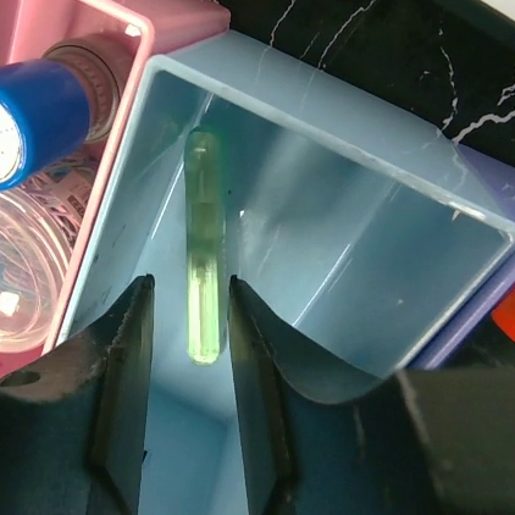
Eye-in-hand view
Which edge of the photo, left or right, is the blue-capped tube farther from?
Right.
If the gripper moved sideways into the blue-capped tube, which side of the gripper, left or right, would lead into the contact, as the camera sees it?
Left.
